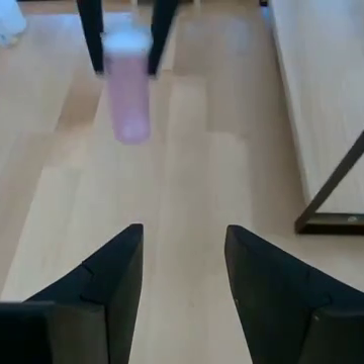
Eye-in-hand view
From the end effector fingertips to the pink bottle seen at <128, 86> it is 3.6 in.
